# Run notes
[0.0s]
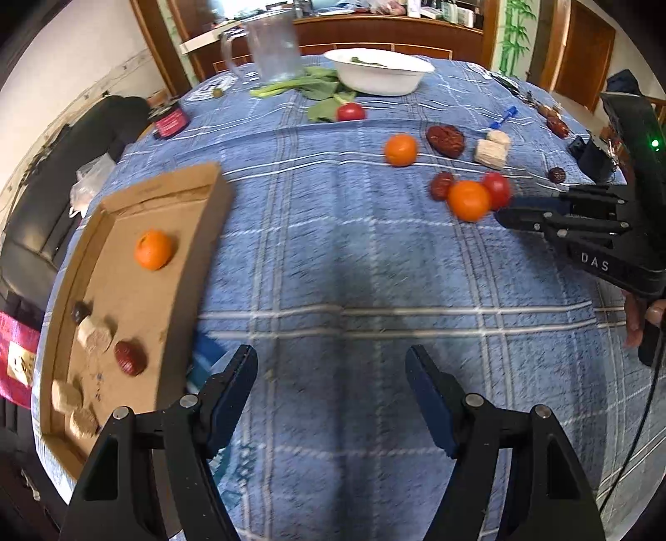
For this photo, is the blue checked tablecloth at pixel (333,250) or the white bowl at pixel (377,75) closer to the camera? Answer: blue checked tablecloth
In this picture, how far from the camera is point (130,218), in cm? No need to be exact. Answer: 23
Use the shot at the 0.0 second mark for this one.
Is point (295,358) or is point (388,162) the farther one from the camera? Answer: point (388,162)
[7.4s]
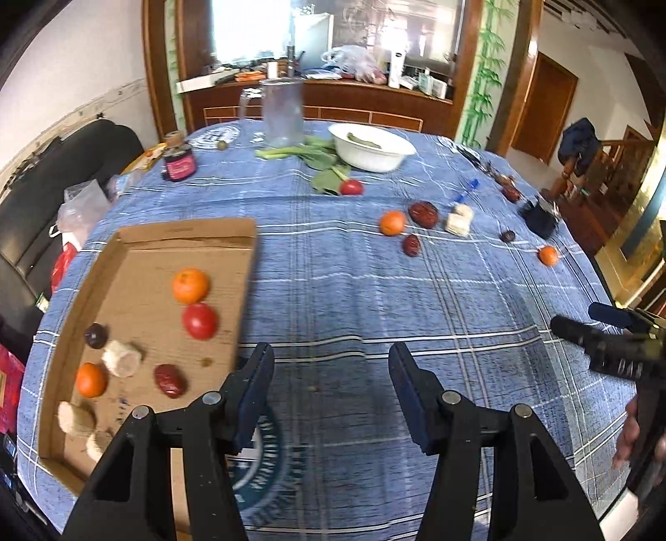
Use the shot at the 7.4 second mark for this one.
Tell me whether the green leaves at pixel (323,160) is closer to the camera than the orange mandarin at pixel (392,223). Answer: No
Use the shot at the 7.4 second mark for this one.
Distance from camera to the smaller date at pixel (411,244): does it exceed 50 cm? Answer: No
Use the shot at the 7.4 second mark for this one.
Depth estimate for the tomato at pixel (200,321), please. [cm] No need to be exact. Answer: 19
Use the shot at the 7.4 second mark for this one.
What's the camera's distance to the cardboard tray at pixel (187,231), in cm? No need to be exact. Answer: 25
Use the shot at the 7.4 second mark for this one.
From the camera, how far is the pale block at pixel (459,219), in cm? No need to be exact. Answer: 31
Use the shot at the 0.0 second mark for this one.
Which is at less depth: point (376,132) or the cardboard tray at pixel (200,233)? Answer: cardboard tray at pixel (200,233)
